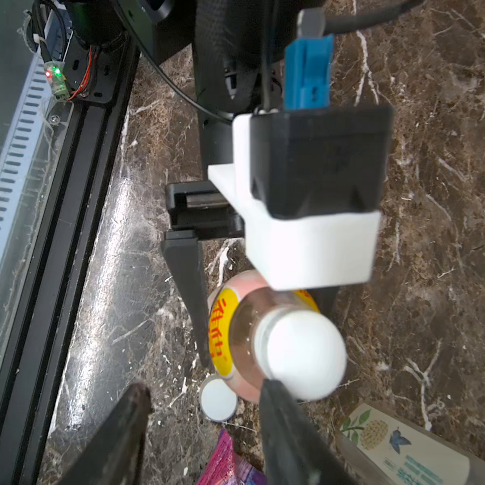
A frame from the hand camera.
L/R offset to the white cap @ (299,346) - 3 centimetres to the right
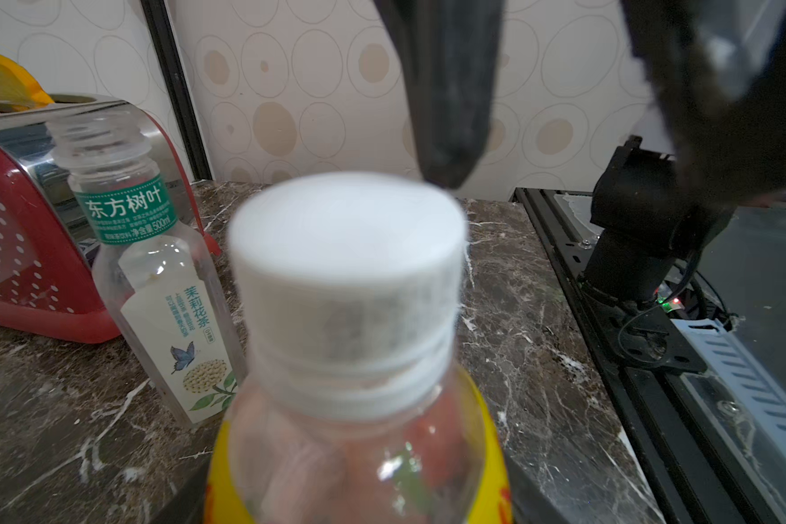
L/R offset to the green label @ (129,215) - 12 centimetres to the left
